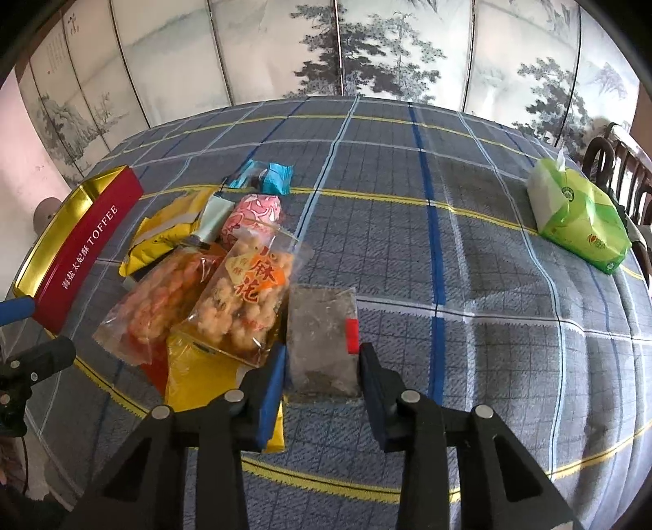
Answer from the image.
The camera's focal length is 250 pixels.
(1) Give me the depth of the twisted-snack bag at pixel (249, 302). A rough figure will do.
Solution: 5 inches
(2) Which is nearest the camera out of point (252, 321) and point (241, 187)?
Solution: point (252, 321)
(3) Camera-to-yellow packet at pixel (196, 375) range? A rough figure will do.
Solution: 4 inches
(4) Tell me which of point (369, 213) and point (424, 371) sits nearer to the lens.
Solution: point (424, 371)
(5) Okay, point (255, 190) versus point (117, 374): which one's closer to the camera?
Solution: point (117, 374)
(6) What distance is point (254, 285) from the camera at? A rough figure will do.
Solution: 5 inches
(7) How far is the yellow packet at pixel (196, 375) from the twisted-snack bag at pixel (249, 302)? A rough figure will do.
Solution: 2 inches
